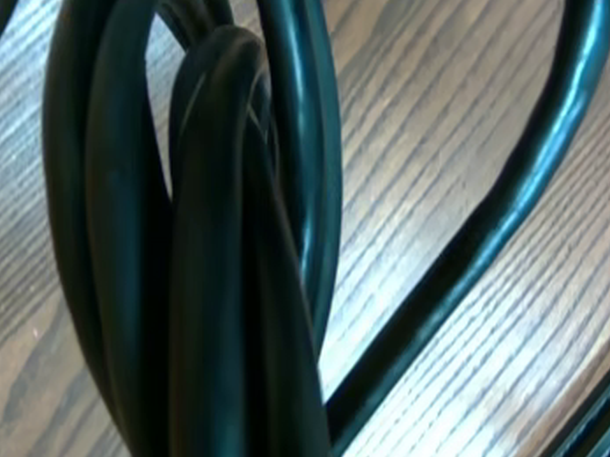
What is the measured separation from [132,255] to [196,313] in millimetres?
11

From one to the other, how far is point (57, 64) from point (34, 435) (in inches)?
6.68

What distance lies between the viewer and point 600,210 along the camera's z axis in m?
0.261

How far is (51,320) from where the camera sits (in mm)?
199

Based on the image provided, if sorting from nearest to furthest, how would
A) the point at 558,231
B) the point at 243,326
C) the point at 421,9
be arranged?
the point at 243,326, the point at 421,9, the point at 558,231

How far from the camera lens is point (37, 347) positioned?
199mm

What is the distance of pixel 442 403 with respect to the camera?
0.245 meters

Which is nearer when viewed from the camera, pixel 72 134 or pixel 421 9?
pixel 72 134

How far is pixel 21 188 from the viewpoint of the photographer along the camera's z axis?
194mm

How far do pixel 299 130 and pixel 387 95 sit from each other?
0.482 feet

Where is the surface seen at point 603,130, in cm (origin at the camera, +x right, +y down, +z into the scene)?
(13.1, -4.3, 25.9)

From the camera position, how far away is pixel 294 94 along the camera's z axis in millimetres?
91

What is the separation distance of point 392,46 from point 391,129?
0.032 m

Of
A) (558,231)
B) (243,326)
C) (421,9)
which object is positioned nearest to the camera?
(243,326)

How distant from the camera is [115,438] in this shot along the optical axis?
208mm

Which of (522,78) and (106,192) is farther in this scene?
(522,78)

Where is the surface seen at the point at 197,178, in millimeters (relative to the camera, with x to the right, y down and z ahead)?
(-14, -6, 73)

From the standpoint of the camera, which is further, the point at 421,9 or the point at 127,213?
the point at 421,9

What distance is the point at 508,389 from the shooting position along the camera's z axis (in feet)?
0.833

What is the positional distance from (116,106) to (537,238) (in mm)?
220

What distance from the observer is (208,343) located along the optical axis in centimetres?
6.4

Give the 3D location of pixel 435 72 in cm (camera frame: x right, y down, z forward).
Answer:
(5.2, -6.3, 23.5)
